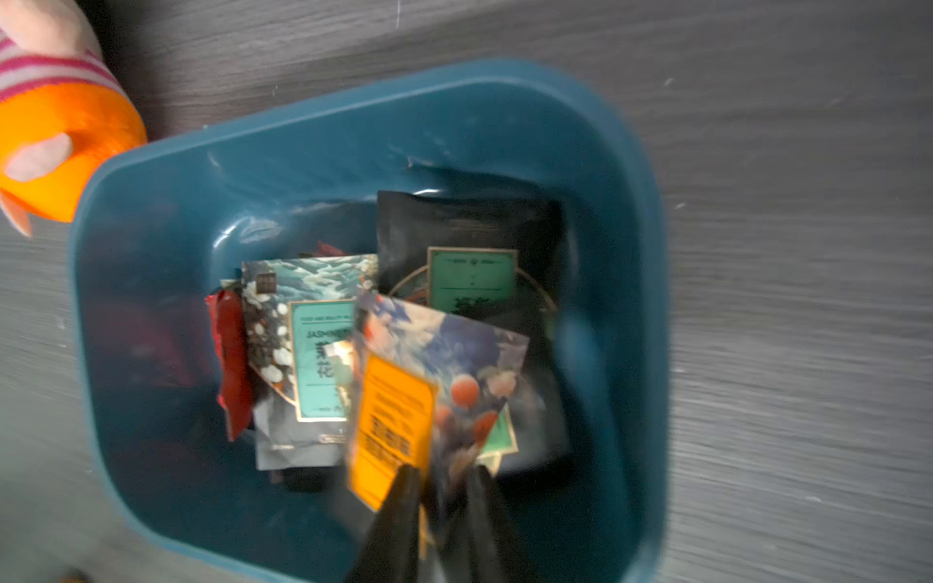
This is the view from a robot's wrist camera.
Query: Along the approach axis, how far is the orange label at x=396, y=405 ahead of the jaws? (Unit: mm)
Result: 14 mm
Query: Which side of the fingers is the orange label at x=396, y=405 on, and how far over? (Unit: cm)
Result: left by 1.9 cm
